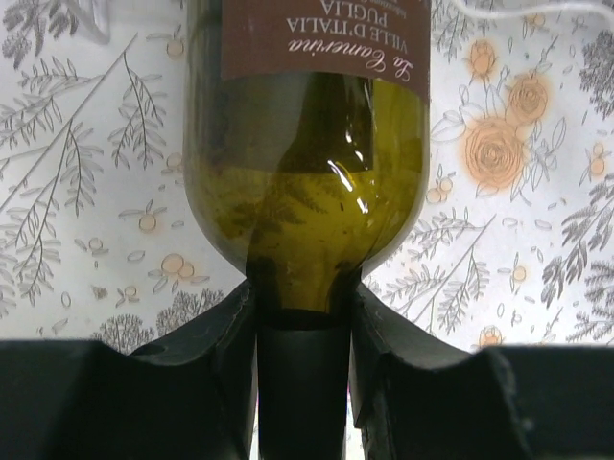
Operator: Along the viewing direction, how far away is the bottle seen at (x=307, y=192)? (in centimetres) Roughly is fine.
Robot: 9
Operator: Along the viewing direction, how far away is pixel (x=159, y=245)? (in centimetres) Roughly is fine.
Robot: 19
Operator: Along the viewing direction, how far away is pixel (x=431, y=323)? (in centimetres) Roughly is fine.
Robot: 22
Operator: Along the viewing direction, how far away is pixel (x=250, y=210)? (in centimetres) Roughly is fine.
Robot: 9
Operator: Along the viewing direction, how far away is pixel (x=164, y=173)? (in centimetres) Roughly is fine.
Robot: 19
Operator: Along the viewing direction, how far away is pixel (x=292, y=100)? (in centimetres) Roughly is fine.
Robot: 8
